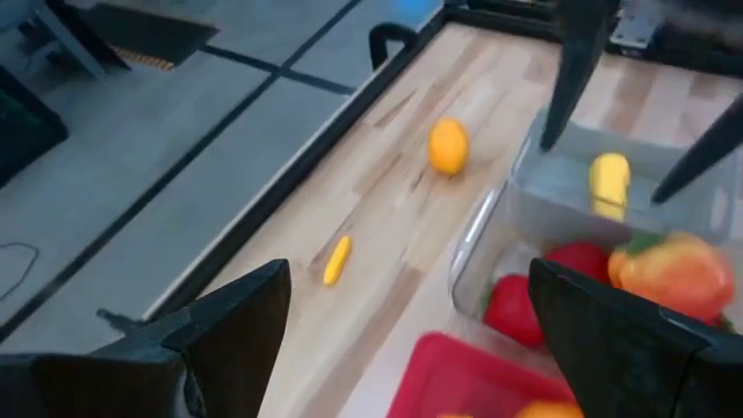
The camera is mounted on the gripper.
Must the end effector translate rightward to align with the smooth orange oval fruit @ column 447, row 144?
yes

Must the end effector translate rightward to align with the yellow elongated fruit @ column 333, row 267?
no

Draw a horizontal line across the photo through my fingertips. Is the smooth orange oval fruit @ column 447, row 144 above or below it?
above

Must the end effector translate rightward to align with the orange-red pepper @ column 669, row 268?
yes

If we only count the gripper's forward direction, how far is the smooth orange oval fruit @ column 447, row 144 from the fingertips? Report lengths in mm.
379 mm

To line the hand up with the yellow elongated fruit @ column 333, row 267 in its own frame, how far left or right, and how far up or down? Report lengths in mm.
left 60 mm, down 157 mm

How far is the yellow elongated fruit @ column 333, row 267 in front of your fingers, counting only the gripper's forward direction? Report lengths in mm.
299 mm

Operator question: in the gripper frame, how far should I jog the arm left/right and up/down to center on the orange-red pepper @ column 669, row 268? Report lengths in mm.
right 206 mm, down 77 mm

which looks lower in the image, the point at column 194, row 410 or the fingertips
the point at column 194, row 410

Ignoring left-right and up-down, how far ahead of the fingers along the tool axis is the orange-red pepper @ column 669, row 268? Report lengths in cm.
15 cm

